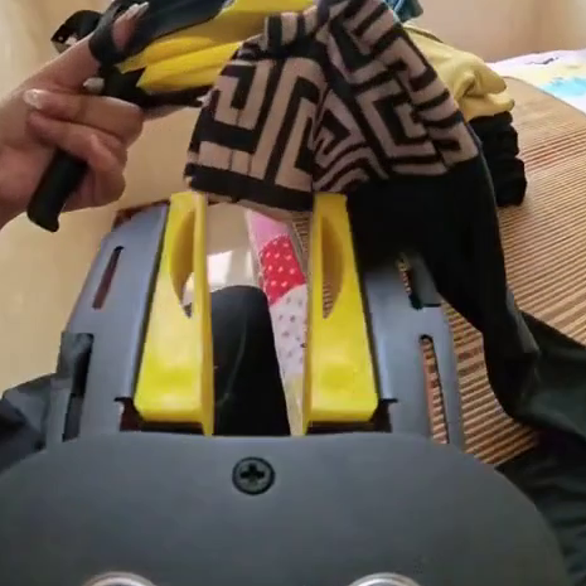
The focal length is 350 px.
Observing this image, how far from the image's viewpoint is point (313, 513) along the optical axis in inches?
1.99

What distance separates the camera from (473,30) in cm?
147.7

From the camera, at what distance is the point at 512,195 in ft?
1.933

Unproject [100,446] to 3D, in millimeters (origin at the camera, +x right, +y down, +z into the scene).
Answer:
(-31, 28, 52)

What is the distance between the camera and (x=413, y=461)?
57mm

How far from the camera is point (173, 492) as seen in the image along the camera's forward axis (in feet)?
0.166

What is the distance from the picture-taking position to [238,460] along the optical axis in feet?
0.180

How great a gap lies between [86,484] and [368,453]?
0.045 meters

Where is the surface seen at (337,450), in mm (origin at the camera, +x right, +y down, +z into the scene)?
(8, 26, 57)

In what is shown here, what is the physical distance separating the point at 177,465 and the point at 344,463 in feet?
0.087

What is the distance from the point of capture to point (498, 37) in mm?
1506

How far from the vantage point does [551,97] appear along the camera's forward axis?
0.896 metres

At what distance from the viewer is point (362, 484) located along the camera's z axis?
0.178ft

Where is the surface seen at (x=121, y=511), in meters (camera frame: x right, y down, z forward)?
(-0.025, 0.036, 0.047)
